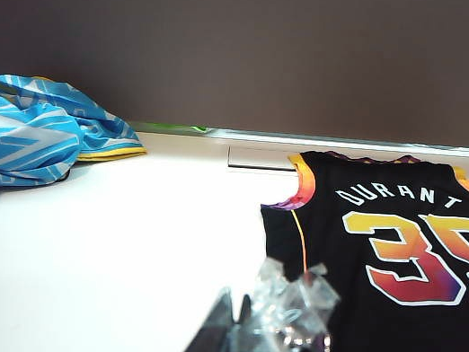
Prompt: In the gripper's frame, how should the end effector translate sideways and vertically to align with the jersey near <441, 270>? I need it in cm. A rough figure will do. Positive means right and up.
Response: (19, -26)

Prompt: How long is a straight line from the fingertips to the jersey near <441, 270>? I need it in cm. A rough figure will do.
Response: 41

